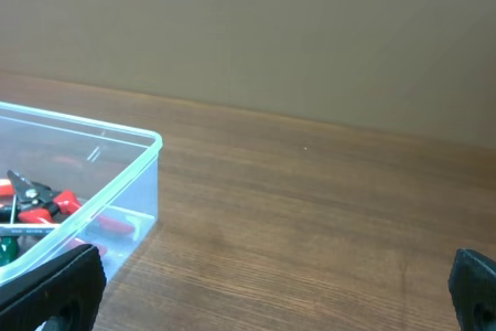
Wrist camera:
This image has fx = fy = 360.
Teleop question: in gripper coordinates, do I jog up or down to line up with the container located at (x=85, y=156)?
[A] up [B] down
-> B
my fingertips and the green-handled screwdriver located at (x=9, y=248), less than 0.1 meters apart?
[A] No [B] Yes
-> A
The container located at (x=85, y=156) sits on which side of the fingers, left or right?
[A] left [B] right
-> A
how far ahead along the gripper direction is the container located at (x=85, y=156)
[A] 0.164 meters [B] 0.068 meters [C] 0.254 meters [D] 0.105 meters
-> C
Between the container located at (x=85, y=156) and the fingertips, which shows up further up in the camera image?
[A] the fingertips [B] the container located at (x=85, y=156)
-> B
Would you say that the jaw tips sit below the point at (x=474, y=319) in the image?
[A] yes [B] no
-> B
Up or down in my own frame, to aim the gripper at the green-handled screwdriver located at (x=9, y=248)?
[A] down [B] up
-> A
